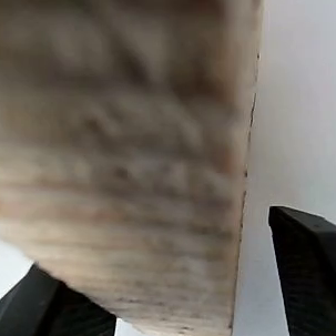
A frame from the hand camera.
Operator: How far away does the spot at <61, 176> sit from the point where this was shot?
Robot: Somewhere near 0.05 m.
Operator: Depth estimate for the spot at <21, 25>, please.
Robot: Approximately 0.04 m.
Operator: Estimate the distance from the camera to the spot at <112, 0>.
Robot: It's about 0.04 m away.
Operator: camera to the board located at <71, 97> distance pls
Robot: The board located at <71, 97> sits about 0.05 m away.
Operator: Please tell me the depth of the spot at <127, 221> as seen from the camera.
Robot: Depth: 0.06 m.
